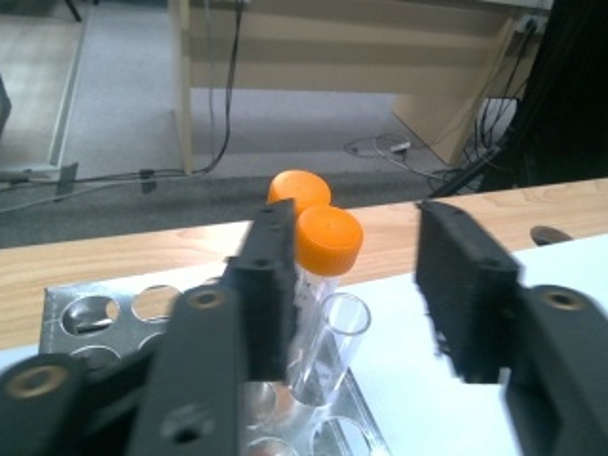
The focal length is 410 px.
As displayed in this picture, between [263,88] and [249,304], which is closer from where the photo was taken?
[249,304]

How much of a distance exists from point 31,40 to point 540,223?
2855mm

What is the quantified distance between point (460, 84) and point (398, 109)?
554 millimetres

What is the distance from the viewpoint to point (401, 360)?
0.24m

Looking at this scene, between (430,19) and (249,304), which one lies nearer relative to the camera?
(249,304)

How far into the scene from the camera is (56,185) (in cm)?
138.3

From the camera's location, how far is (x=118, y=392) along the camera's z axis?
0.06 m

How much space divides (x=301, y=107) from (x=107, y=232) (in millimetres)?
1242

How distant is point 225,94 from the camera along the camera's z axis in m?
1.37

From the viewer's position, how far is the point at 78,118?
1.74 meters

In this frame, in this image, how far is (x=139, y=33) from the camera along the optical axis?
2.75 meters

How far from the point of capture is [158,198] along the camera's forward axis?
1405 millimetres

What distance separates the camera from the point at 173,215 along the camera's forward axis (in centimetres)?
134.9

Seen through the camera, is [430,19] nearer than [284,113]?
Yes

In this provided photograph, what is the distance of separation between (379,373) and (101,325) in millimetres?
149

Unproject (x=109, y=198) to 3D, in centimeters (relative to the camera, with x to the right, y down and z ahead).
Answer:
(-64.3, -9.8, 137.0)

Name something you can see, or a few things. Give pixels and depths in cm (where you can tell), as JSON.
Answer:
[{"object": "metal rack", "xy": [92, 314], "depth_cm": 15.3}, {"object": "open glass tube", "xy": [337, 346]}]

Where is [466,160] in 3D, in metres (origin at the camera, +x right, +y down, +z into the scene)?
(0.743, -0.308, 1.859)
